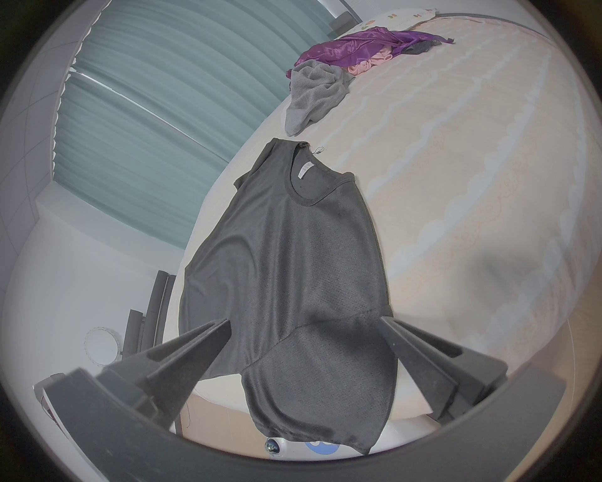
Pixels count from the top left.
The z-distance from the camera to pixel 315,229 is 18 centimetres.
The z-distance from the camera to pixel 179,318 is 43 centimetres.
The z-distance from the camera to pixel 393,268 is 11 centimetres.
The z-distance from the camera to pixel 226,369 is 18 centimetres.
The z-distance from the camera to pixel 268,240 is 24 centimetres.
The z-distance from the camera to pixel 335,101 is 28 centimetres.
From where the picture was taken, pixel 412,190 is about 12 centimetres away.
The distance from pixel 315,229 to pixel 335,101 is 31 centimetres.
